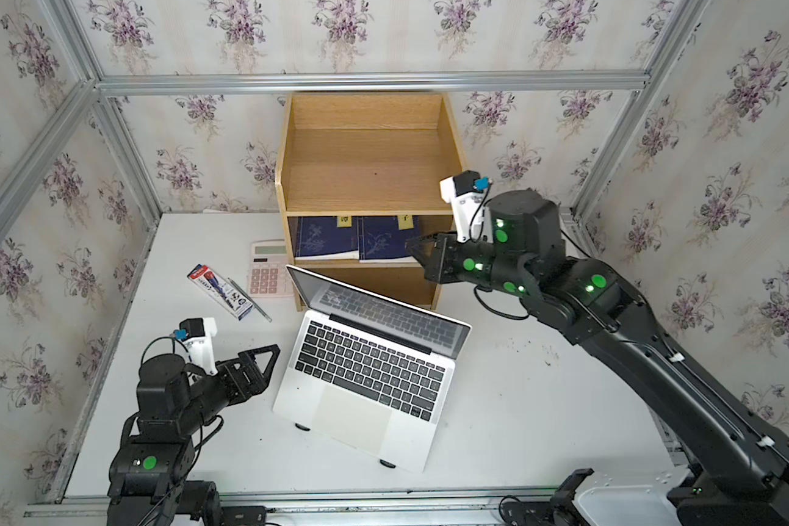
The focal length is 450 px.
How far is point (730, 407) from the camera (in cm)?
40.9
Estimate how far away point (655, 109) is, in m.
0.99
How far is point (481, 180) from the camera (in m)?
0.57
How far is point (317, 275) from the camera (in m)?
0.69
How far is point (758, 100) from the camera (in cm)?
76.1
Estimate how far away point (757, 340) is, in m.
0.76
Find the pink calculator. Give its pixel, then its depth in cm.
(271, 274), 106.9 cm
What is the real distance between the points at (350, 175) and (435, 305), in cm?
36.9
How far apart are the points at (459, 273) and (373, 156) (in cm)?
39.8
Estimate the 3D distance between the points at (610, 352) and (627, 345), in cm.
1.8
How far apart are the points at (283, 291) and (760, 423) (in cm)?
83.8
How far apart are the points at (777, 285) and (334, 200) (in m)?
0.75
